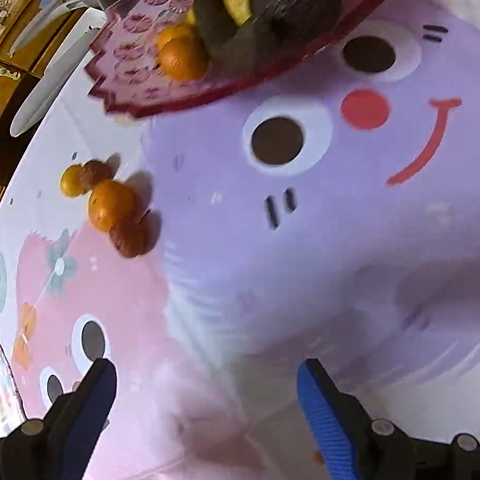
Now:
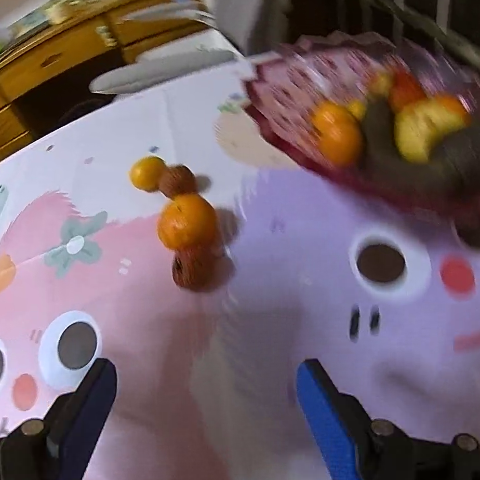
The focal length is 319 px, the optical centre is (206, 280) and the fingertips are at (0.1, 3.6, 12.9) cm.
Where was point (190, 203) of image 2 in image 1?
[101, 192]
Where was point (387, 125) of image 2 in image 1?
[218, 12]
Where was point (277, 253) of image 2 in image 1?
[187, 187]
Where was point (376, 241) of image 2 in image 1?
[266, 123]
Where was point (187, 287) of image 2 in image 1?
[134, 255]
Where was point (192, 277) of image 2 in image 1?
[128, 248]
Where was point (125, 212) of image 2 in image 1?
[77, 221]
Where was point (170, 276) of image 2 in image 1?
[118, 255]
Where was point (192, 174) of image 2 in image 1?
[100, 161]
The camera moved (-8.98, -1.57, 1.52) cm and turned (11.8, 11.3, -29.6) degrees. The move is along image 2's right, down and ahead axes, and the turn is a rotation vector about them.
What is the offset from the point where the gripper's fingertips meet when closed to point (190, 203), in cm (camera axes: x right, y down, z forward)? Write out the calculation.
Same point in image 1: (101, 192)
Lens distortion: small
With the camera's turn undone = (101, 192) rotated by (-11.8, -11.3, 29.6) degrees = (80, 197)
Disparity in x = 80 - 190 = -110 px
Pixels from centre = 80 - 206 = -126 px
Depth = (focal length * move right - pixels from centre * move ahead) / disparity = (319 * (-8.98) - (-126) * 1.52) / (-110) = (-2864.62 - (-191.52)) / (-110) = -2673.1 / (-110) = 24.3 cm
Right of the camera = (x - centre x) * depth / focal length = (190 - 206) * 24.3 / 319 = -1.2 cm
Down from the camera = (y - centre y) * depth / focal length = (203 - 280) * 24.3 / 319 = -5.9 cm
From the fingertips = (right, down, depth) - fingertips = (-1.2, -5.9, 24.3) - (0.1, 3.6, 12.9) = (-1.3, -9.5, 11.4) cm
If I closed now, would that point be between the fingertips? no
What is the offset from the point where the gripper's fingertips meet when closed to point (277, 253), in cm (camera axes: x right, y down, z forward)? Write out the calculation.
Same point in image 1: (187, 187)
Lens distortion: small
With the camera's turn undone = (187, 187) rotated by (-11.8, -11.3, 29.6) degrees = (159, 238)
Disparity in x = 159 - 277 = -118 px
Pixels from centre = 159 - 206 = -47 px
Depth = (focal length * move right - pixels from centre * move ahead) / disparity = (319 * (-8.98) - (-47) * 1.52) / (-118) = (-2864.62 - (-71.44)) / (-118) = -2793.18 / (-118) = 23.7 cm
Right of the camera = (x - centre x) * depth / focal length = (277 - 206) * 23.7 / 319 = 5.3 cm
Down from the camera = (y - centre y) * depth / focal length = (253 - 280) * 23.7 / 319 = -2.0 cm
From the fingertips = (right, down, depth) - fingertips = (5.3, -2.0, 23.7) - (0.1, 3.6, 12.9) = (5.2, -5.6, 10.8) cm
If I closed now, would that point be between the fingertips? no
